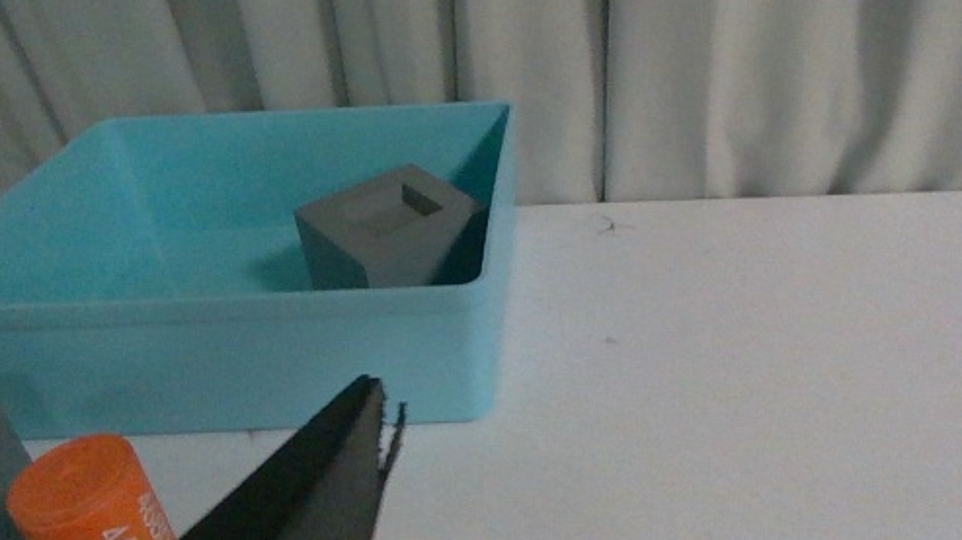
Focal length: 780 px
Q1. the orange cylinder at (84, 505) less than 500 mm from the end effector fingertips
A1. yes

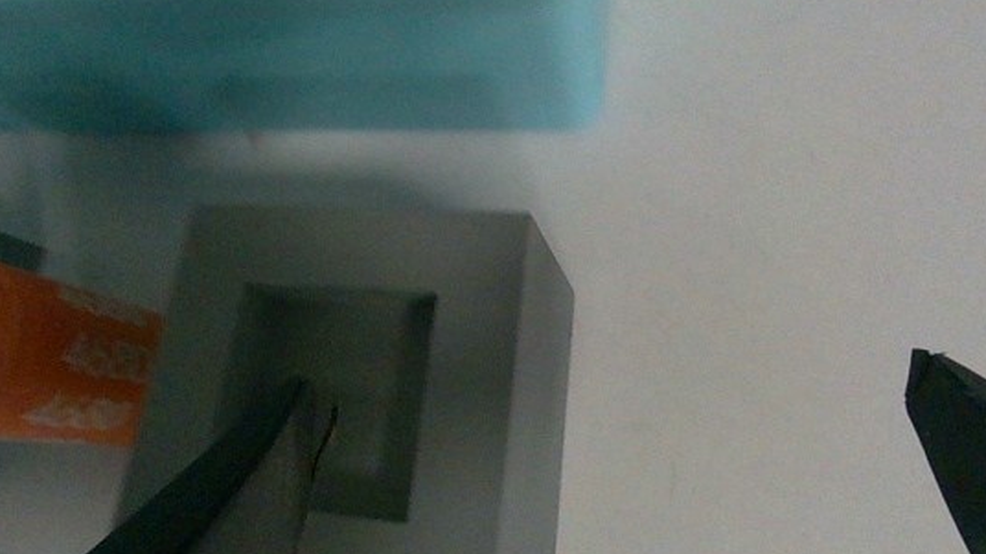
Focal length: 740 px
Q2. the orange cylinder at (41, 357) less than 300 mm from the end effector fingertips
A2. yes

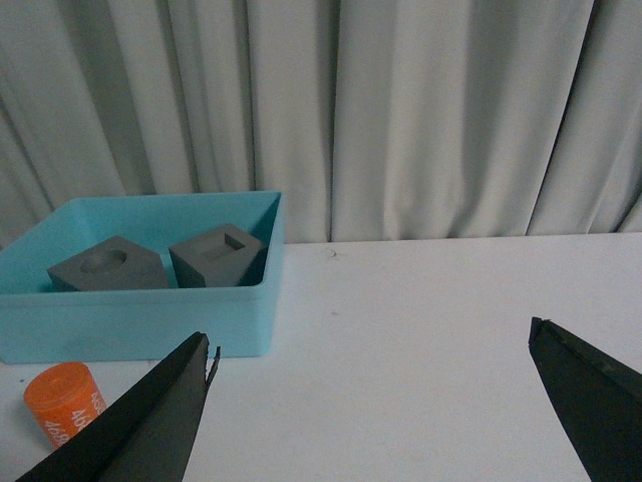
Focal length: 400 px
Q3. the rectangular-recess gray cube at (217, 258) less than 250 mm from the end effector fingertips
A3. no

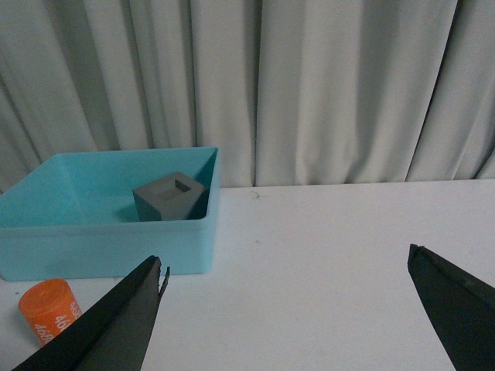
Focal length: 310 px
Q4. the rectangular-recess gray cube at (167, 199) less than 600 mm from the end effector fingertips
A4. yes

